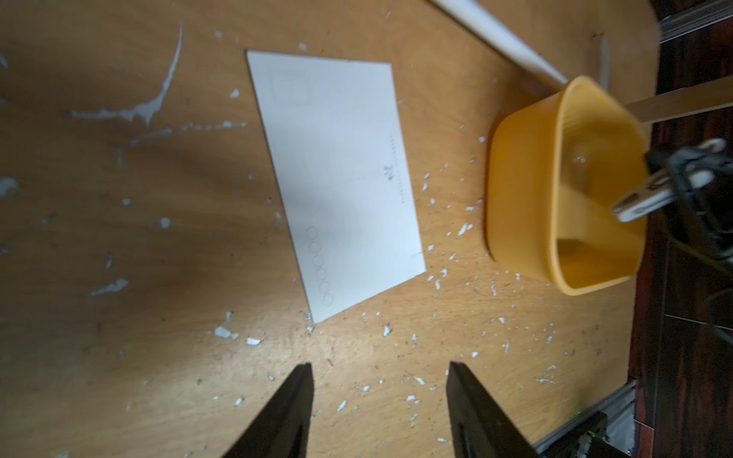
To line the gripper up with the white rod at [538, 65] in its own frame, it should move 15 centimeters to the right and 11 centimeters up.
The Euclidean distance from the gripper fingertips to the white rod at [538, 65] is 29 centimeters.
